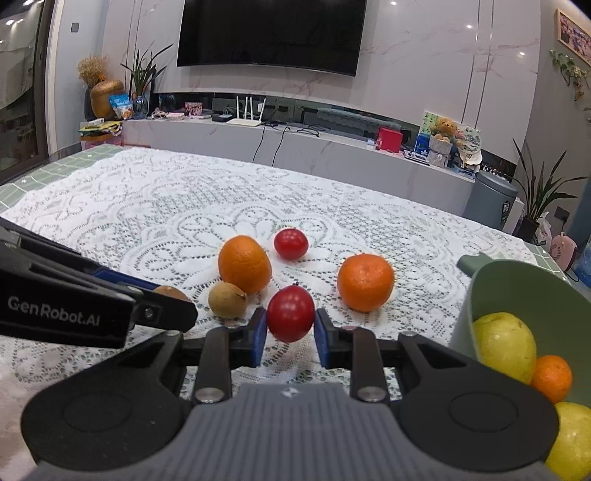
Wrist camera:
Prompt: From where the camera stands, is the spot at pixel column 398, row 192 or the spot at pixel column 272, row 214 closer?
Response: The spot at pixel column 272, row 214.

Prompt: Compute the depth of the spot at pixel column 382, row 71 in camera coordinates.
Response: About 4 feet.

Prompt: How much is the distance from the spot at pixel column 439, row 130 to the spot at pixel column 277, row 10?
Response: About 4 feet.

